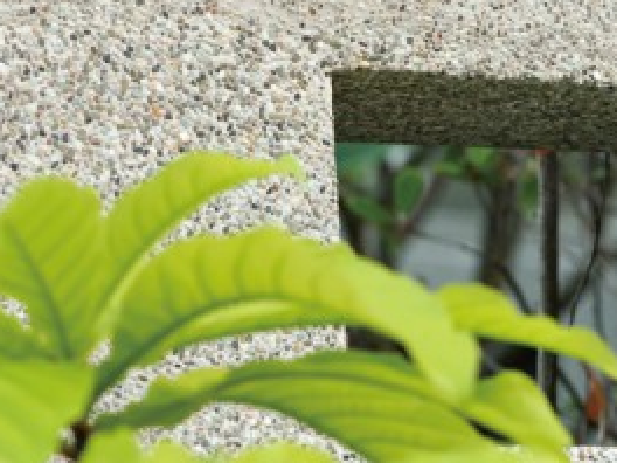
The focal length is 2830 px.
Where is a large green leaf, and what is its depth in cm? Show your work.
Location: (361, 403)
Endpoints: (104, 417), (557, 422)
Size in pixels = sqrt((557 - 104)^2 + (422 - 417)^2) = 453 px
True size: about 20.1 cm
Depth = focal length * true size / size in pixels = 2830 * 20.1 / 453 = 125.6 cm
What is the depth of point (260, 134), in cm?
190.3
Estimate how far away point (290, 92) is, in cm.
191.1
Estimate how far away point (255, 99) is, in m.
1.903
